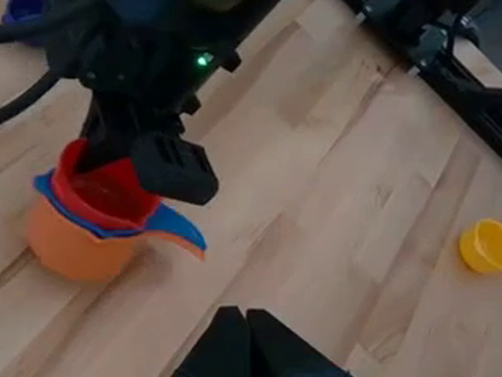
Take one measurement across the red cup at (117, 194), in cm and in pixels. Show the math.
Real size ≈ 7.2 cm
Opposite edges: (57, 167), (152, 211)
Size in the image = √((152 − 57)² + (211 − 167)²) = 105 px
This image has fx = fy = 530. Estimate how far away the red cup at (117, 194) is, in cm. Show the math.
Depth = focal length × real size ÷ size in the image = 530 × 7.2 ÷ 105 = 36.3 cm
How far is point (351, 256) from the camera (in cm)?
57.1
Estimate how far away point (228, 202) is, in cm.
52.7
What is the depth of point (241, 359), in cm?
8.0
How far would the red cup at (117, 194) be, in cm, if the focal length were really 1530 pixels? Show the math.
Depth = focal length × real size ÷ size in the image = 1530 × 7.2 ÷ 105 = 104.9 cm
